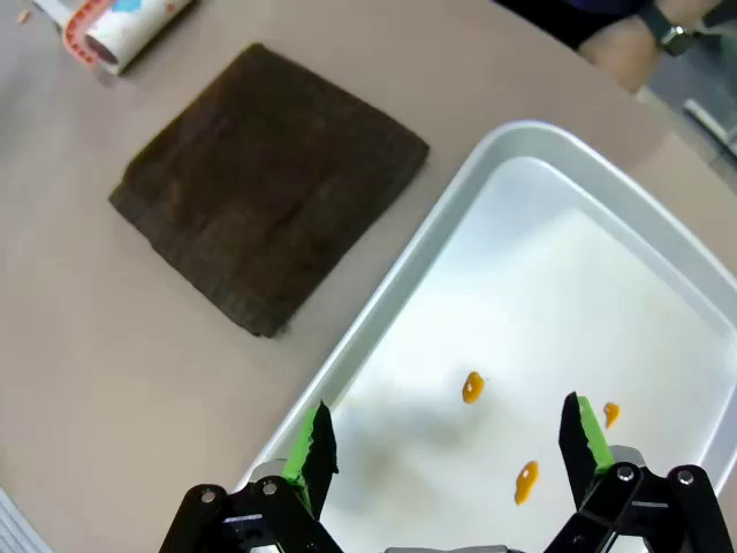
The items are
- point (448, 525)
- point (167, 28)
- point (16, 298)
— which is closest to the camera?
point (448, 525)

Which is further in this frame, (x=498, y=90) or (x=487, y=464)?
(x=498, y=90)

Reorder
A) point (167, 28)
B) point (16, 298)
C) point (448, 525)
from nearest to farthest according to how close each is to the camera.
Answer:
1. point (448, 525)
2. point (16, 298)
3. point (167, 28)

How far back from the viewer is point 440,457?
0.234m

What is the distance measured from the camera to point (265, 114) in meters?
0.264

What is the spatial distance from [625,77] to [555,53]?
91 mm

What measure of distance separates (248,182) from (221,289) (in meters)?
0.070

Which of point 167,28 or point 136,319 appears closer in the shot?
point 136,319

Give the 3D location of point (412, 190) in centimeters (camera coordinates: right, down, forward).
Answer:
(3.2, -6.3, 26.1)

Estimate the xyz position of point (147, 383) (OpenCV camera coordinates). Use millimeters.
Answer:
(-140, 61, 245)

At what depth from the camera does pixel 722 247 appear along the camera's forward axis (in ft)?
0.825

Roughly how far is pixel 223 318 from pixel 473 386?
6.22 inches

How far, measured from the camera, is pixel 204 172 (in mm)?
256

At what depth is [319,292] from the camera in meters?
0.252

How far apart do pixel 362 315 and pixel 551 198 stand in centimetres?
15.1

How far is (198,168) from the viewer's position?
257mm

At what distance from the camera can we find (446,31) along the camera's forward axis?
11.17 inches

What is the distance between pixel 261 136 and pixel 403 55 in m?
0.123

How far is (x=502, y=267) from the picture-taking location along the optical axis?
252mm

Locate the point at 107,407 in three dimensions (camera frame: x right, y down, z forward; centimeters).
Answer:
(-17.4, 8.1, 24.3)

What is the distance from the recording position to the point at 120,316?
25.3 centimetres

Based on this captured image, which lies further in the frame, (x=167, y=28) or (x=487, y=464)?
(x=167, y=28)

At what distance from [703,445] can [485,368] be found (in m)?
0.198
